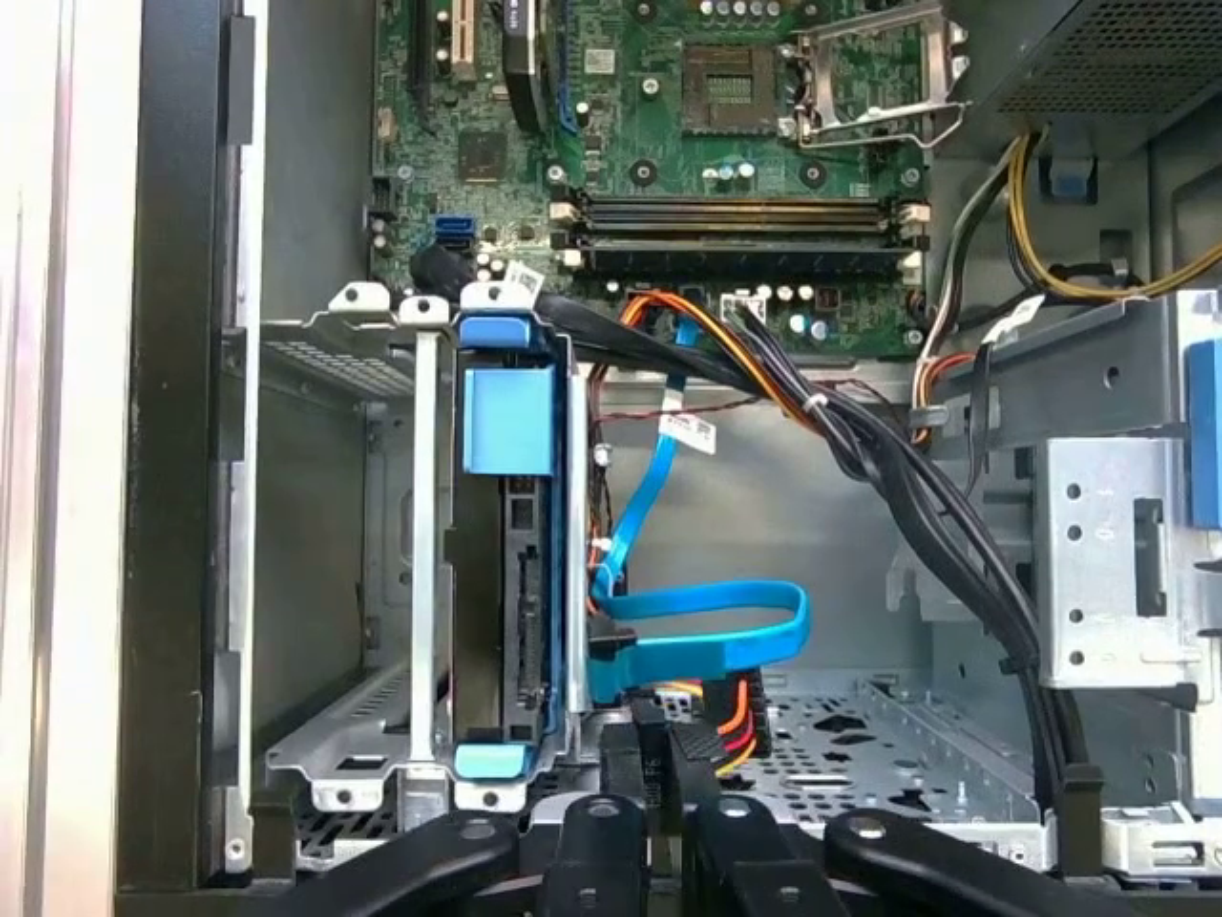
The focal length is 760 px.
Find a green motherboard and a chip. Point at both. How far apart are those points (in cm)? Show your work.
Green motherboard: pixel (669, 90), depth ~ 33.5 cm
Chip: pixel (482, 148), depth ~ 33.2 cm
Gap across the image ~ 8.7 cm
Depth gap = 33.5 - 33.2 = 0.3 cm
Distance = sqrt(gap across the image**2 + depth gap**2) = sqrt(8.7**2 + 0.3**2) = 8.7 cm
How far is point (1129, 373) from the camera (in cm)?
20.3
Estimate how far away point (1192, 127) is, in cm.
31.4
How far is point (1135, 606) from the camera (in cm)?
18.1
